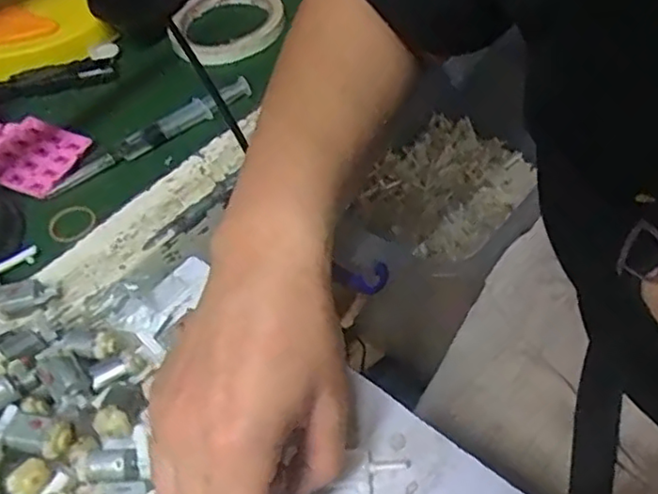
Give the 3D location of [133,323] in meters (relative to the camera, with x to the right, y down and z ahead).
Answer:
(-0.114, 0.046, 0.395)

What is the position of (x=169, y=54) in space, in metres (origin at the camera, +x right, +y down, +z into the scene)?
(-0.133, -0.162, 0.582)

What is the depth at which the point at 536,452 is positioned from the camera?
0.38m

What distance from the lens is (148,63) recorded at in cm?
57.1

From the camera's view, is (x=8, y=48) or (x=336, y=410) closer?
(x=336, y=410)

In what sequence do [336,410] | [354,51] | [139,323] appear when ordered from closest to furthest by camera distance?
[336,410] < [354,51] < [139,323]

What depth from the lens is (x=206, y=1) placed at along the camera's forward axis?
61.1cm

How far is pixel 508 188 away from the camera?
1.08m

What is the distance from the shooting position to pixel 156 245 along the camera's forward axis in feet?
1.39

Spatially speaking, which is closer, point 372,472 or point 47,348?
point 372,472

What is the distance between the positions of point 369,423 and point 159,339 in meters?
0.14

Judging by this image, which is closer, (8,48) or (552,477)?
(552,477)

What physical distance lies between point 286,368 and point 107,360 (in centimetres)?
15.5

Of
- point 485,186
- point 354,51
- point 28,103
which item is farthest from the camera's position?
point 485,186

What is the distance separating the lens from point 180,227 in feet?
1.42

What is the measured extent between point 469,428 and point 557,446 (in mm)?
60

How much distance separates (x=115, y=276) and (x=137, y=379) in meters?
0.08

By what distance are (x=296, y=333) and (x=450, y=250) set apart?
2.278 feet

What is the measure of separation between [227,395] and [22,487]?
14.0 cm

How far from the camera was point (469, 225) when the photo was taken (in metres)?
0.98

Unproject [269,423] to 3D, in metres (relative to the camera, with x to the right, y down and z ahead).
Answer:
(-0.022, 0.067, 0.245)

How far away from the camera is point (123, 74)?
0.56 meters

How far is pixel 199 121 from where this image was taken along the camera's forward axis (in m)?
0.51
